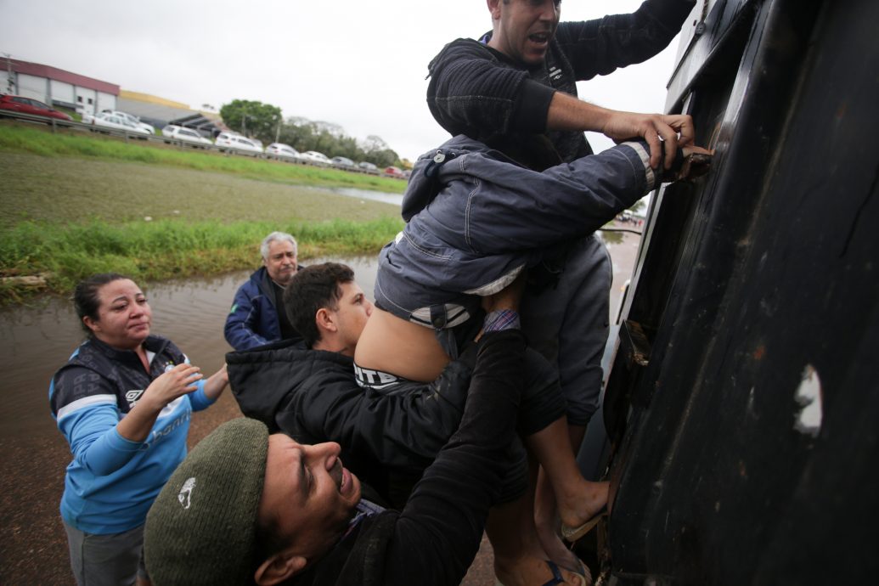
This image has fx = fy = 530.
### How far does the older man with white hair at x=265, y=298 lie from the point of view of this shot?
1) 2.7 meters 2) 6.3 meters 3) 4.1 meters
1) 2.7 meters

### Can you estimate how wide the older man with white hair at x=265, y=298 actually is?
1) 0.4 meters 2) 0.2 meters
1) 0.4 meters

